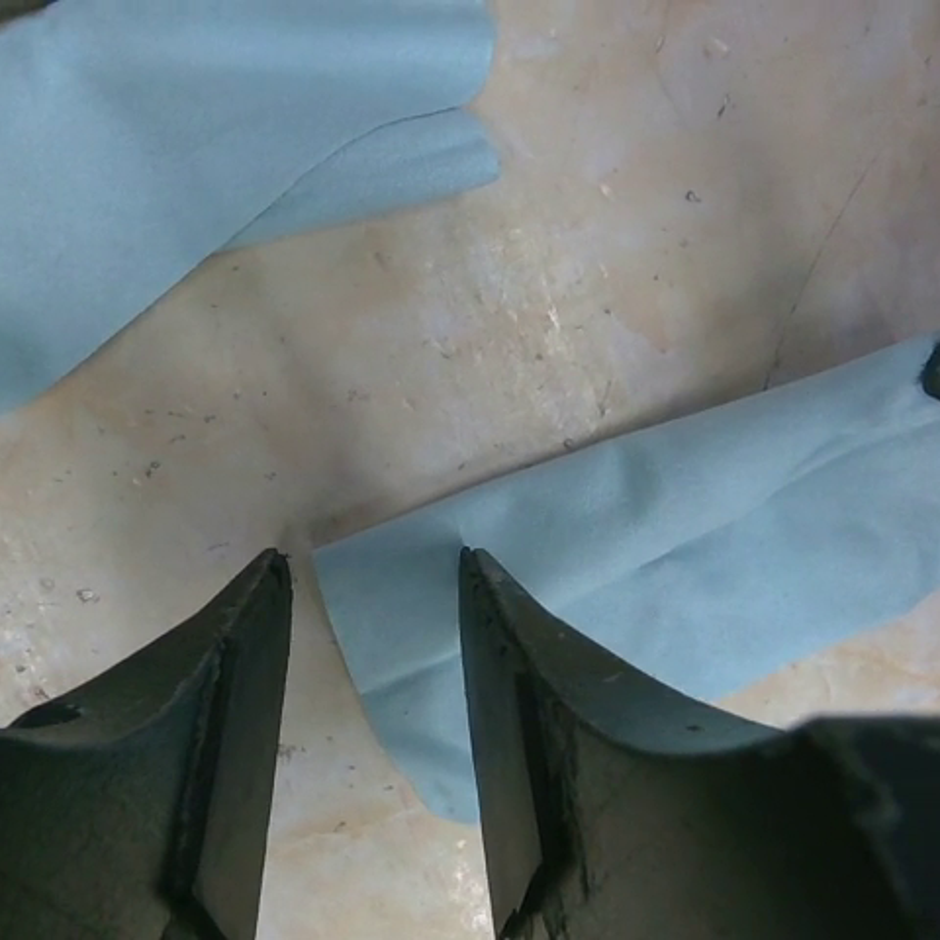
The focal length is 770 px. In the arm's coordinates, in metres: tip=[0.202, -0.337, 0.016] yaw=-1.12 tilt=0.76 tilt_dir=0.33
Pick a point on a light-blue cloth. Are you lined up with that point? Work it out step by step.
Light-blue cloth: at (719, 543)
Spot straight below the gripper: (374, 567)
Gap right in the image ~ 0.074 m
Gap up in the image ~ 0.002 m
Image right, in the arm's axes = (cos(yaw), sin(yaw)) = (cos(-1.12), sin(-1.12)) = (0.436, -0.900)
Image up, in the arm's axes = (-sin(yaw), cos(yaw)) = (0.900, 0.436)
Move = gap right * image right + gap up * image up = 0.074 * (0.436, -0.900) + 0.002 * (0.900, 0.436) = (0.034, -0.066) m
Goal = tip + move = (0.202, -0.337) + (0.034, -0.066) = (0.236, -0.403) m
Length of the move = sqrt(0.034**2 + (-0.066)**2) = 0.074 m
Lined up (within 0.02 m)? 0.074 >= 0.02, so no
